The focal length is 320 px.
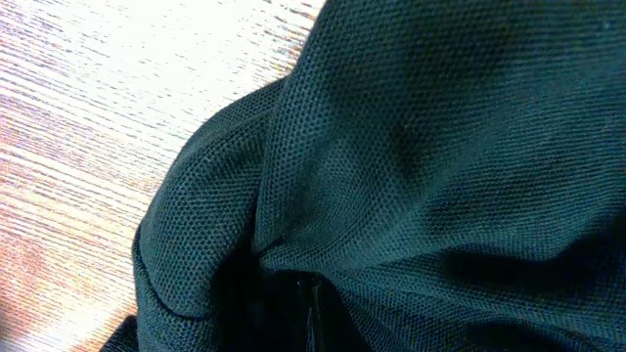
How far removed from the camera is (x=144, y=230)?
0.078 m

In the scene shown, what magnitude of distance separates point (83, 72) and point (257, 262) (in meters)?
0.070

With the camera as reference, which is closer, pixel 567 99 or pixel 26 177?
pixel 567 99

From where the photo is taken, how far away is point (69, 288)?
115mm

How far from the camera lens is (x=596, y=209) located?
0.269 ft

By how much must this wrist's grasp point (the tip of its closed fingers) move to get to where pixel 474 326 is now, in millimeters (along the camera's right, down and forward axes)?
(52, 13, 4)

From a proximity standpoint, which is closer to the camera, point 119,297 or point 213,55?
point 213,55

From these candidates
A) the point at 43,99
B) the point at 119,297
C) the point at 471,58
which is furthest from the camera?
the point at 119,297

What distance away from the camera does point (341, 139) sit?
0.072 m

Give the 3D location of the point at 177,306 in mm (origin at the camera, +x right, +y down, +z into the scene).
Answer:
(-34, 32, 78)

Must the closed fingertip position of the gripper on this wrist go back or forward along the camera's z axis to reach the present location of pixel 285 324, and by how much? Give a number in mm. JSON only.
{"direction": "back", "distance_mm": 31}

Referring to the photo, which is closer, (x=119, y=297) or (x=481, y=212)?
(x=481, y=212)

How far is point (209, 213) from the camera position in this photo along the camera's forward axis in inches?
2.90

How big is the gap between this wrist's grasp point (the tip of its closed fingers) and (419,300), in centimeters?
3.3

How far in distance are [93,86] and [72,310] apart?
3.46 inches

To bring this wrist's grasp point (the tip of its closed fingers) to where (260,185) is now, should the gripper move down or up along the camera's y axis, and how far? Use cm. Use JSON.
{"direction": "up", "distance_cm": 3.2}

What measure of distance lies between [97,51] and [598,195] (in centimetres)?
13.5

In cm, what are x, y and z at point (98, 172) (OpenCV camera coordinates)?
(-6.6, -0.1, 9.6)

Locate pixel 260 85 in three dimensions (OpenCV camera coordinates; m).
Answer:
(-0.014, -0.024, 0.082)

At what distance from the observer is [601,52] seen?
0.221 feet

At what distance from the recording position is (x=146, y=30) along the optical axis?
0.080 meters

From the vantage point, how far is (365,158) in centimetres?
7.3

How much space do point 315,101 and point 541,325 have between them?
0.095 metres

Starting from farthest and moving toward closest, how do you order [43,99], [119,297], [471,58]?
1. [119,297]
2. [43,99]
3. [471,58]

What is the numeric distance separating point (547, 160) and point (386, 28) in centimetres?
5.3

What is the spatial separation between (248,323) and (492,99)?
0.087 metres

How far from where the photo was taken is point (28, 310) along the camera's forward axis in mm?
121
